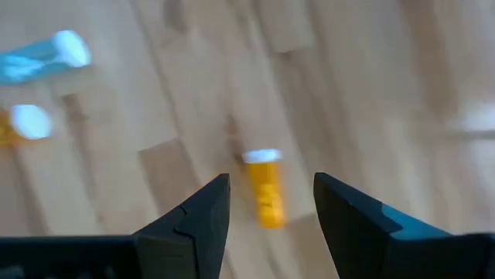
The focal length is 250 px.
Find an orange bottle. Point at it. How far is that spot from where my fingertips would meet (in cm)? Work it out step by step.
Where the fingertips would meet: at (277, 182), depth ≈ 10.9 cm
Orange bottle: at (265, 187), depth ≈ 21.2 cm
Ahead = object depth - fingertip depth = 21.2 - 10.9 = 10.3 cm
Right of the fingertips ≈ 0.0 cm
Down from the fingertips ≈ 2.1 cm
Straight-line distance = sqrt(ahead^2 + right^2 + down^2) = sqrt(10.3^2 + 0.0^2 + 2.1^2) = 10.5 cm
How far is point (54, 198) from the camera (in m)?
0.20
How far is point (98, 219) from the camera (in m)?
0.21
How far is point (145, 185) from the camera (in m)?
0.21
